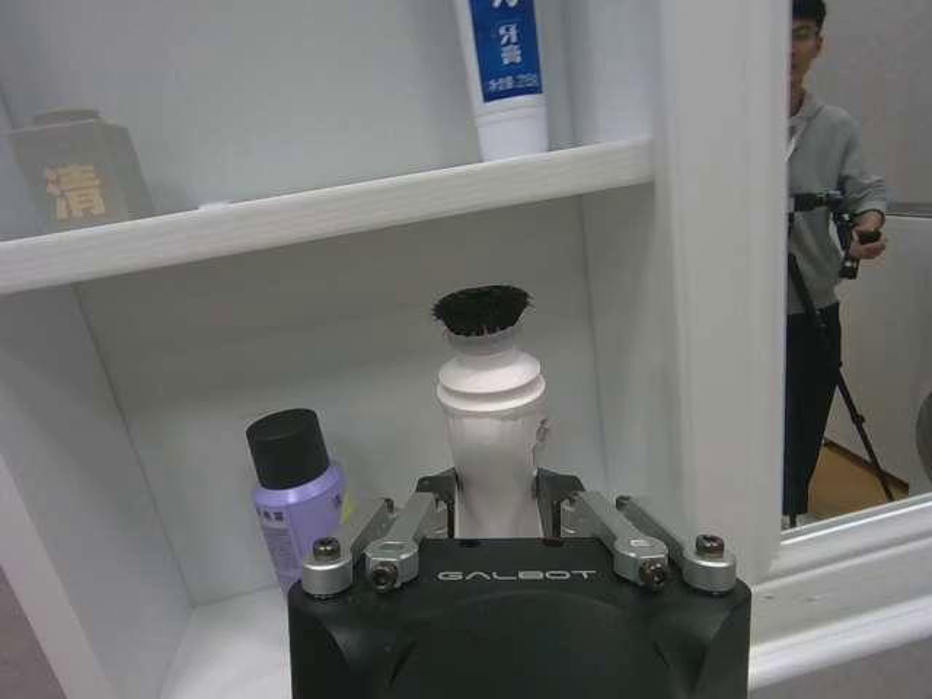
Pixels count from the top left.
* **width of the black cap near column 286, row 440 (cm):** 3
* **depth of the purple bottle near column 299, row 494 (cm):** 25
